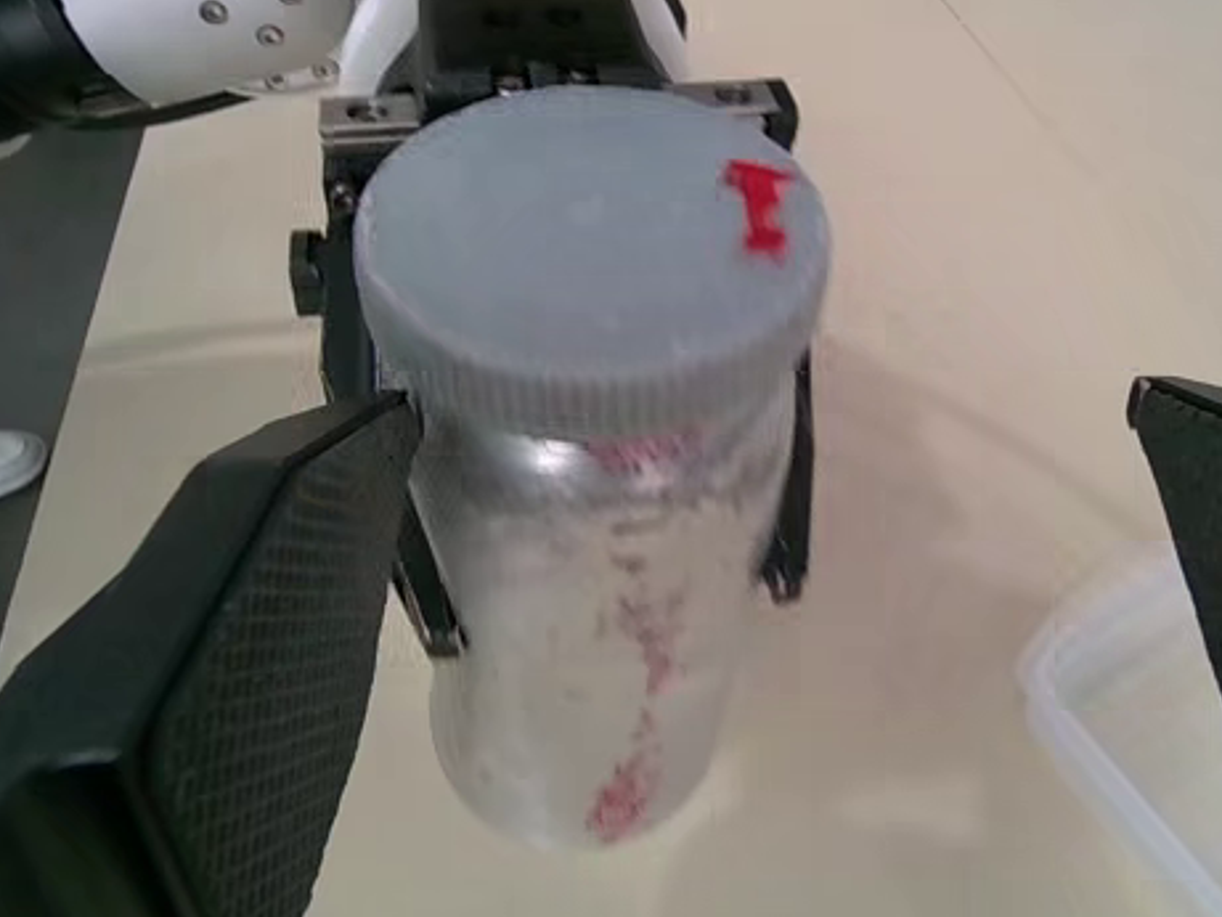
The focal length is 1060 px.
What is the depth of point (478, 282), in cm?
10.0
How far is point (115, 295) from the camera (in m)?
0.362
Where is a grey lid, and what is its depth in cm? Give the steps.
Pixel: (565, 282)
Edges: (359, 263), (828, 263)
Span in pixels = 828 - 359 = 469 px
Actual span ≈ 4.7 cm
Depth = focal length * actual span / span in pixels = 1060 * 4.7 / 469 = 10.6 cm
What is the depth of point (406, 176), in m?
0.111
